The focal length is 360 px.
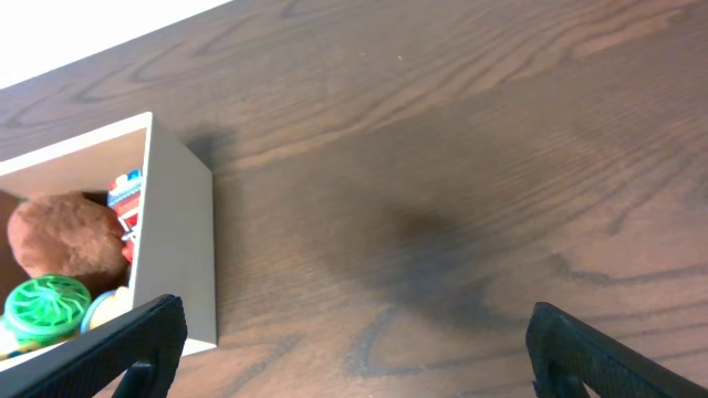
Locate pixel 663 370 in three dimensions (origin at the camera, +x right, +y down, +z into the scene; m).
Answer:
(0.053, 0.030, 0.061)

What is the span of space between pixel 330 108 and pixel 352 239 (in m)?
0.161

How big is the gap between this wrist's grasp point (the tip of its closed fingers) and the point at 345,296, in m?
0.210

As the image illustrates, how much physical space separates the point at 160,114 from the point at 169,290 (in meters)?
0.290

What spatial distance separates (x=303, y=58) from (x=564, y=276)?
0.374m

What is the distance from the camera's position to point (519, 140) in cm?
33.5

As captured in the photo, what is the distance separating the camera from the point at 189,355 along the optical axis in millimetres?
304

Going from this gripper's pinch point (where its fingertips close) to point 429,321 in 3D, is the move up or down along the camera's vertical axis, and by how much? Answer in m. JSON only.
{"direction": "down", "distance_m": 0.061}

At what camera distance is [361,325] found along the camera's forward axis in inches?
11.25

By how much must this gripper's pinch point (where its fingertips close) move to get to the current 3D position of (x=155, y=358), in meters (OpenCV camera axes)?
(-0.046, 0.003, -0.011)

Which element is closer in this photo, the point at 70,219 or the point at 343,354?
the point at 343,354

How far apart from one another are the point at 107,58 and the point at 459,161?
559mm

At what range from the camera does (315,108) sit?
1.343ft

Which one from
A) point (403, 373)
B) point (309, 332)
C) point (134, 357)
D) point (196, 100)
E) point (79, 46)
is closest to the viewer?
point (134, 357)

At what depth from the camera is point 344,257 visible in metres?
0.316

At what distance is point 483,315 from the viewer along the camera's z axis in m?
0.270

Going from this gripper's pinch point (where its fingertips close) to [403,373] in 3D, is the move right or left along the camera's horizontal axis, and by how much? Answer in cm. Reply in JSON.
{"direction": "right", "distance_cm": 3.9}

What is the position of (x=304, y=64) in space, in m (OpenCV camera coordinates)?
(-0.058, -0.167, 0.449)

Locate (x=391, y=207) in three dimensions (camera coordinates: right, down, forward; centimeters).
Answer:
(3.7, 0.9, 33.0)

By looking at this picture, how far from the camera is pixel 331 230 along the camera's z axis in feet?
1.090

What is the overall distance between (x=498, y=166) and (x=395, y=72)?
165 millimetres

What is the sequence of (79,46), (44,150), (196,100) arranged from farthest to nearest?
(79,46)
(196,100)
(44,150)

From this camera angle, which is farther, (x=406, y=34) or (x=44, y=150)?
(x=406, y=34)

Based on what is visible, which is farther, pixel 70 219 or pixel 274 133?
pixel 274 133

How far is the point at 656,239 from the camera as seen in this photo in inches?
10.61

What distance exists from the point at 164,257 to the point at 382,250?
6.80 inches

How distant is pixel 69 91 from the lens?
1.751ft
